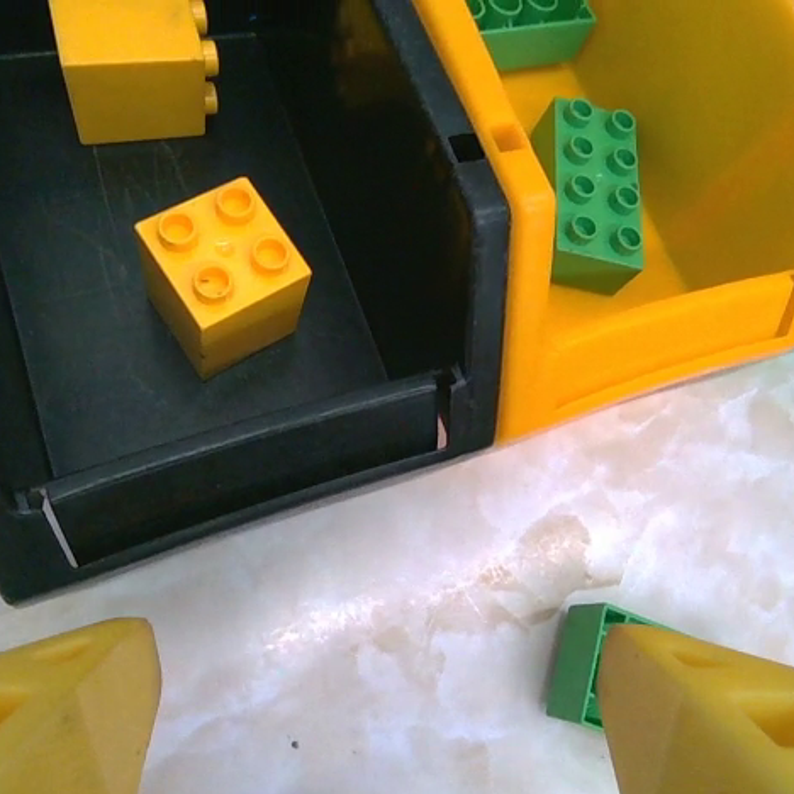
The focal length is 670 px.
If the image were rotated 180 degrees, which side of the green lego at (582,143) would the yellow-orange lego at (224,272) be on, right or left?
right
Keeping the yellow-orange lego at (224,272) visible while masking the green lego at (582,143), from which side of the image should a card slide in: right or left?
right
After a horizontal flip of this frame, like a selfie preview, where would the orange bin at (764,131) appear: left or right?
left
